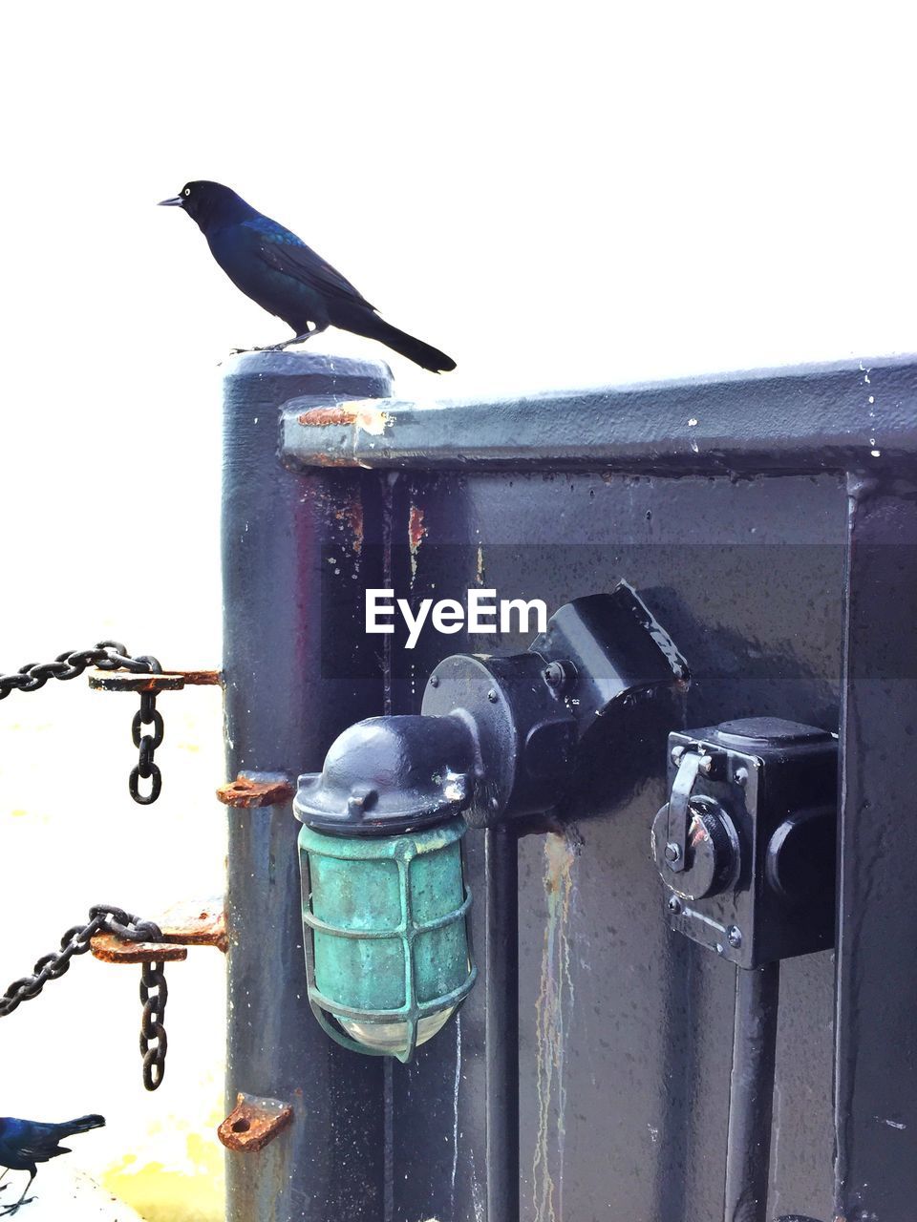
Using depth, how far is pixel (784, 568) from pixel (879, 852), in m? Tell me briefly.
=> Going straight from pixel (784, 568) to pixel (879, 852) covers 0.23 m.
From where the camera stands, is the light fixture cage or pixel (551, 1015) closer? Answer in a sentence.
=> For the light fixture cage versus pixel (551, 1015), closer to the camera is the light fixture cage.
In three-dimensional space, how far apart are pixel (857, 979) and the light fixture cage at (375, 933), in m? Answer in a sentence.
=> Pixel (857, 979) and the light fixture cage at (375, 933) are 0.36 m apart.
